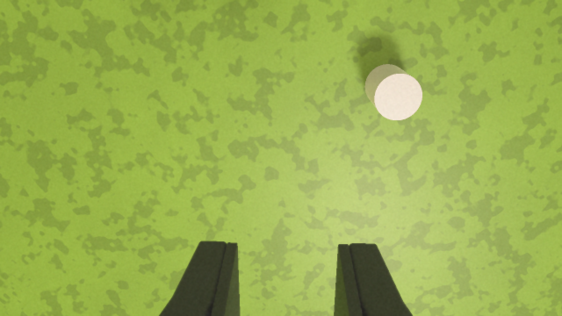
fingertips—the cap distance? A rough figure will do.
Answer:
About 11 centimetres
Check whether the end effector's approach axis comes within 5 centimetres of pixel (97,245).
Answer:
No
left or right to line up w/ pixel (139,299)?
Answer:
Left
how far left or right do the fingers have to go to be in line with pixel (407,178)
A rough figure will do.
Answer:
Right by 6 centimetres
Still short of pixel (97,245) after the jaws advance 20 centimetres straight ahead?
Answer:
No
